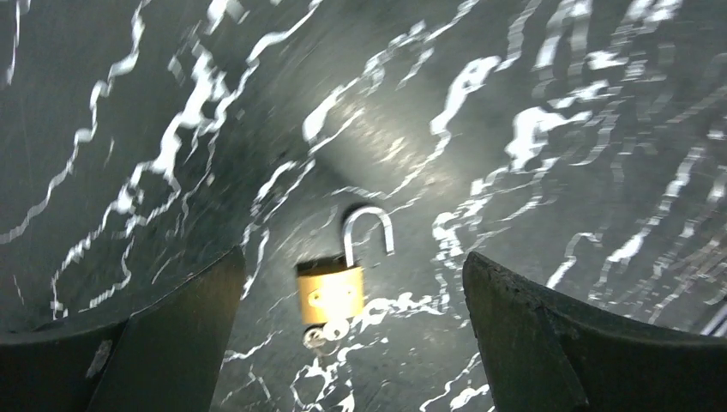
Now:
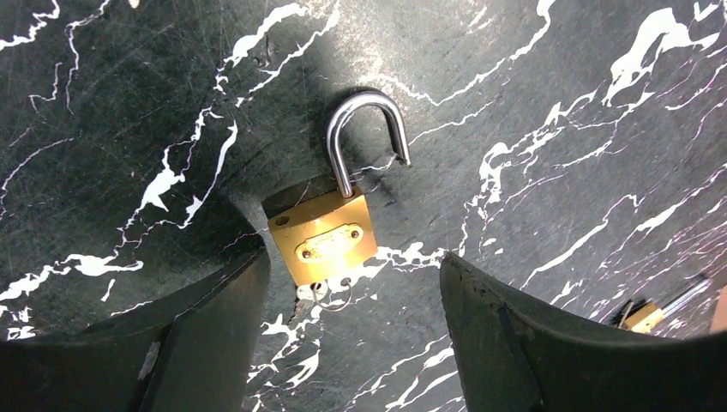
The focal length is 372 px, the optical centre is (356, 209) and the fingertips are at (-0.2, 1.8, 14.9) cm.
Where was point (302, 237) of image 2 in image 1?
[315, 286]
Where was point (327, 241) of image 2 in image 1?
[330, 294]
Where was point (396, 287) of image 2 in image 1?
[400, 331]
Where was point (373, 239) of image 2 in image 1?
[368, 295]
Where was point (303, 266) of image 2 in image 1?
[314, 308]
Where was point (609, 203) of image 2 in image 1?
[565, 242]
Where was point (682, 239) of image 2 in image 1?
[671, 264]
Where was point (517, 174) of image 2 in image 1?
[469, 232]
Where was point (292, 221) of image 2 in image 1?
[310, 274]
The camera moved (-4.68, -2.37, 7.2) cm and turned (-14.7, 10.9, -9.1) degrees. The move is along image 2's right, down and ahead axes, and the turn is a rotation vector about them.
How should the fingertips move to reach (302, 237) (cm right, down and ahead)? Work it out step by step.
In image 1: (315, 286)
Lens distortion: small
Corrected for the turn = (315, 286) rotated by (14.7, -10.9, 9.1) degrees = (238, 177)
Shift in x = 238 − 302 = -64 px
Pixels from centre = 238 − 356 = -118 px
Depth = (focal length × move right − pixels from centre × move ahead) / shift = (372 × (-4.68) − (-118) × 7.2) / (-64) = (-1740.96 − (-849.6)) / (-64) = -891.36 / (-64) = 13.9 cm
Right of the camera = (x − centre x) × depth / focal length = (302 − 356) × 13.9 / 372 = -2.0 cm
Down from the camera = (y − centre y) × depth / focal length = (237 − 209) × 13.9 / 372 = 1.0 cm
Offset = (right, down, depth) − fingertips = (-2.0, 1.0, 13.9) − (-0.2, 1.8, 14.9) = (-1.8, -0.8, -1.0) cm
Would the fingertips close on that exact spot? maybe
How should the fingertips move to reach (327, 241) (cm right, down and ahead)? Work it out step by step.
In image 1: (330, 294)
Lens distortion: small
Corrected for the turn = (330, 294) rotated by (14.7, -10.9, 9.1) degrees = (253, 188)
Shift in x = 253 − 327 = -74 px
Pixels from centre = 253 − 356 = -103 px
Depth = (focal length × move right − pixels from centre × move ahead) / shift = (372 × (-4.68) − (-103) × 7.2) / (-74) = (-1740.96 − (-741.6)) / (-74) = -999.36 / (-74) = 13.5 cm
Right of the camera = (x − centre x) × depth / focal length = (327 − 356) × 13.5 / 372 = -1.1 cm
Down from the camera = (y − centre y) × depth / focal length = (241 − 209) × 13.5 / 372 = 1.2 cm
Offset = (right, down, depth) − fingertips = (-1.1, 1.2, 13.5) − (-0.2, 1.8, 14.9) = (-0.9, -0.6, -1.4) cm
Would the fingertips close on that exact spot? maybe
